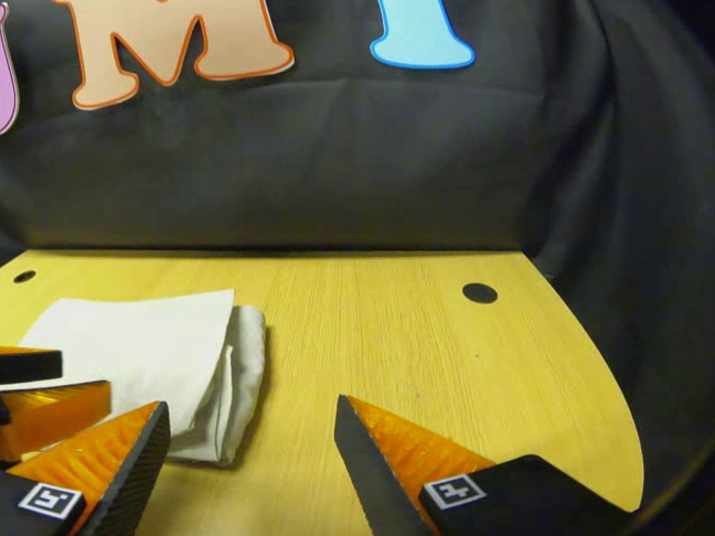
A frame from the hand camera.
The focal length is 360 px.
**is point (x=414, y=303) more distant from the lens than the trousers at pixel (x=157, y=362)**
Yes.

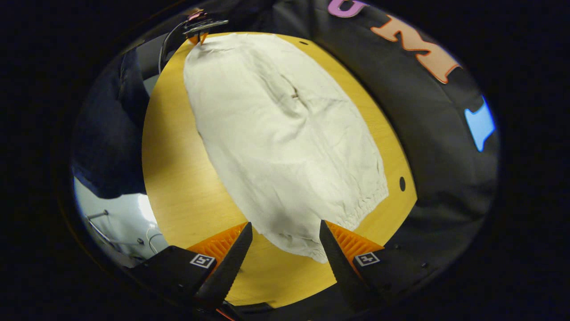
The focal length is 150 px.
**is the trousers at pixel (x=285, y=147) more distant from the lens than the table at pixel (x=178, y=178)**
Yes.

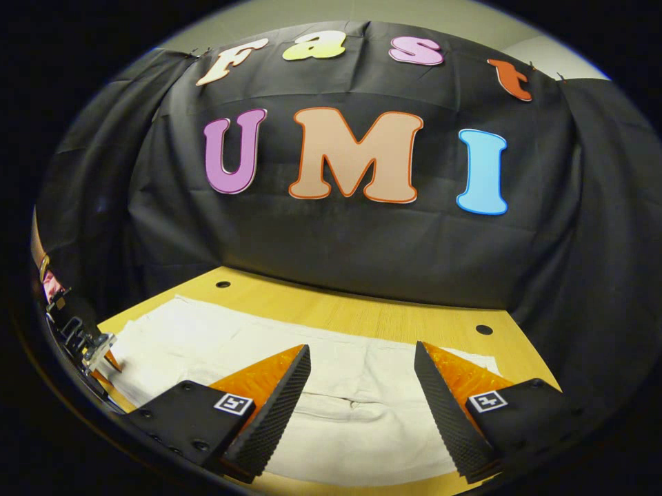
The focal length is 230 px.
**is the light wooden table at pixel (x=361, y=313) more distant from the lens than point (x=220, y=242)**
No.

